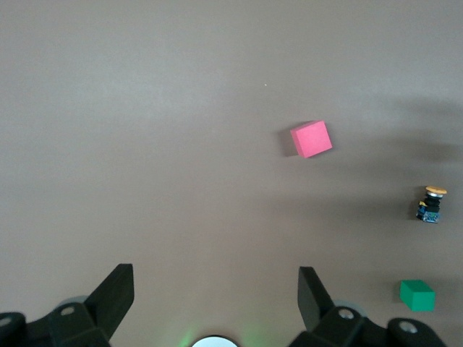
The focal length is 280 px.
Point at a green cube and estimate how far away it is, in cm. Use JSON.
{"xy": [417, 294], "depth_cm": 63.9}
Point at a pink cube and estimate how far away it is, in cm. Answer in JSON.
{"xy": [311, 137], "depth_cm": 56.7}
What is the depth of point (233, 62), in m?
0.595
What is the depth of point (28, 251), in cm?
68.6
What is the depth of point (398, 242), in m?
0.664
